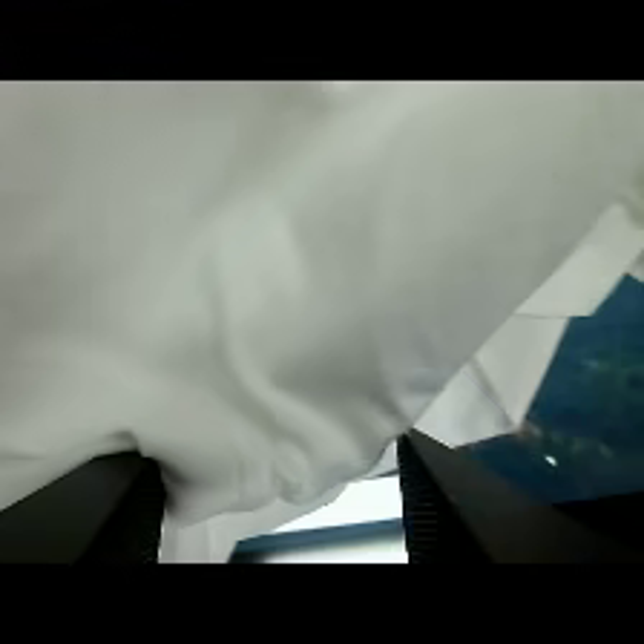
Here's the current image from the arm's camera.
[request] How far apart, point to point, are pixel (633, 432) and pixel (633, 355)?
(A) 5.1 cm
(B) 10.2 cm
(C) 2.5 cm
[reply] C
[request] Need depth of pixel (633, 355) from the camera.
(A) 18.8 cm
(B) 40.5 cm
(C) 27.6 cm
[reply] A
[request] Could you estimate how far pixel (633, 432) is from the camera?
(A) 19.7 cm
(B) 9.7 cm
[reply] A
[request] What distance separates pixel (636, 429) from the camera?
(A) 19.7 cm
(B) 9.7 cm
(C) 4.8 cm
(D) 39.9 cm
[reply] A
